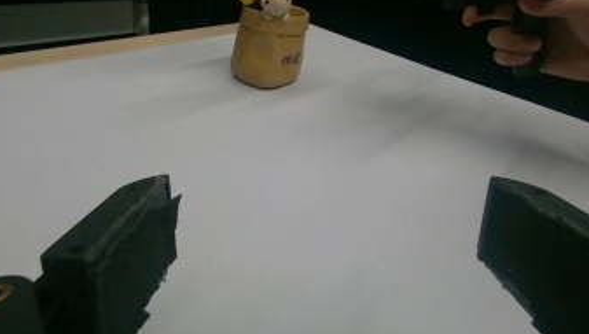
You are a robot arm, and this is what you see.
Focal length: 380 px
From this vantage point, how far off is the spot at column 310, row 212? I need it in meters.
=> Around 0.27 m.
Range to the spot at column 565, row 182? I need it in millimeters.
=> 363 mm, roughly.
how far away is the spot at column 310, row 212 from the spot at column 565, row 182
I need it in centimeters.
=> roughly 27 cm
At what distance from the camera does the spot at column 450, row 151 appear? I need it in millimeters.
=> The spot at column 450, row 151 sits about 376 mm away.
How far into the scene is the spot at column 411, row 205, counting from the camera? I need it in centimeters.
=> Roughly 29 cm from the viewpoint.
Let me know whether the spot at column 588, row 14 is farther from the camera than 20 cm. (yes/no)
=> yes
